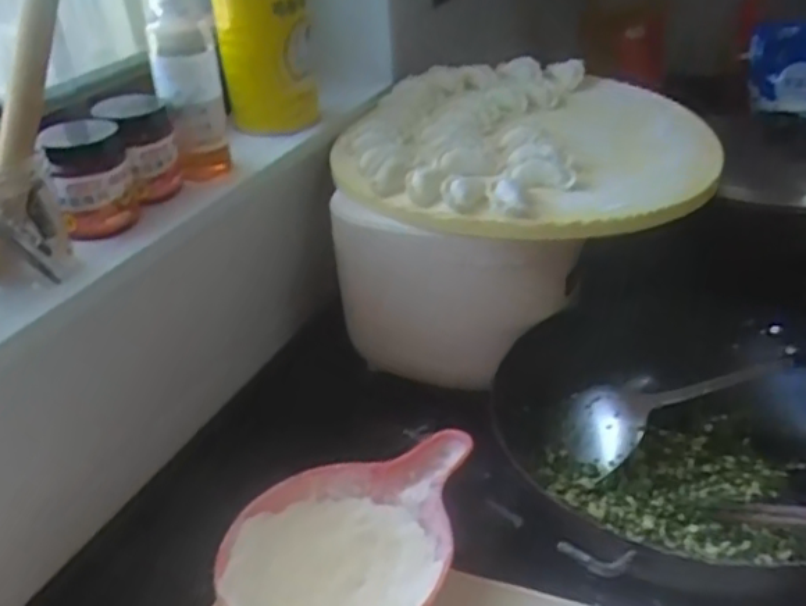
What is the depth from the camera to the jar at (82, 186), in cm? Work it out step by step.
Edges: (71, 120), (111, 236)
True size across the line of sight ≈ 10.3 cm
Size in the image = sqrt((111 - 71)^2 + (236 - 120)^2) = 123 px
Focal length ≈ 810 px
Depth = focal length * true size / size in the image = 810 * 10.3 / 123 = 67.8 cm
